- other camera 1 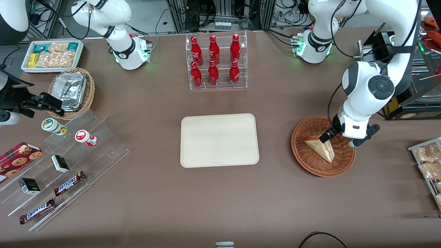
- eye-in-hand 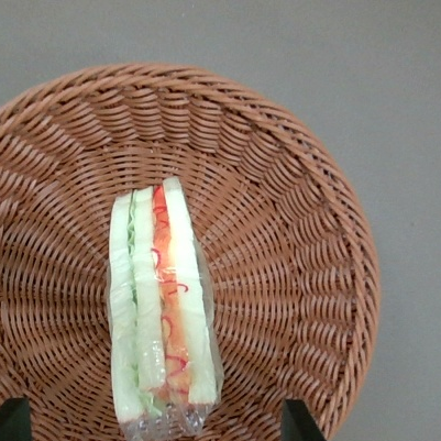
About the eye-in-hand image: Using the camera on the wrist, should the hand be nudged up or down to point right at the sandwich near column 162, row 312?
up

